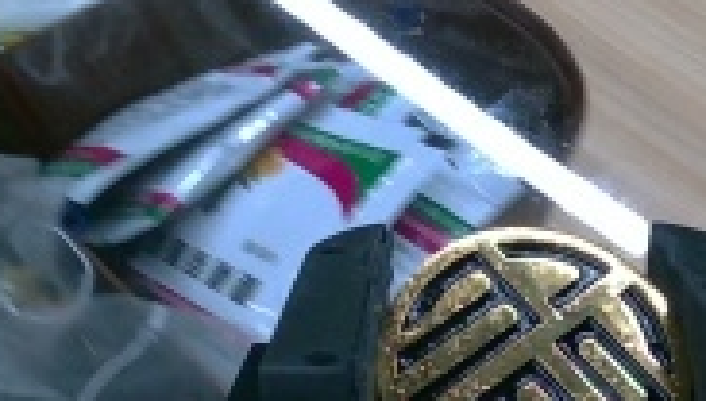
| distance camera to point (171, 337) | 7 inches |
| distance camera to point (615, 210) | 11 inches |
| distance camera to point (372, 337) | 3 inches |
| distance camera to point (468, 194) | 8 inches |
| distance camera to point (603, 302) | 4 inches |
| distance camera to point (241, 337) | 7 inches |
